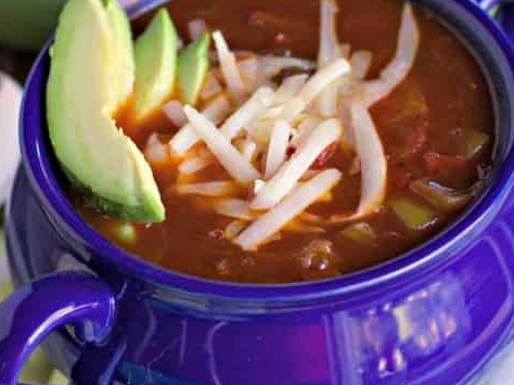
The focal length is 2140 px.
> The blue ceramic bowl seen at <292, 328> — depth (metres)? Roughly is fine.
It's roughly 0.49 metres from the lens.
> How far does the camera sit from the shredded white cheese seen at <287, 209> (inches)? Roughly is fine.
20 inches or so.
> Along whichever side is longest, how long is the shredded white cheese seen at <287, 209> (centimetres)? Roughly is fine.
I'd put the shredded white cheese seen at <287, 209> at 3 centimetres.
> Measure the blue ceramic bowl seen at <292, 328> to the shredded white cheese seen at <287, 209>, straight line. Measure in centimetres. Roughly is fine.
I get 3 centimetres.
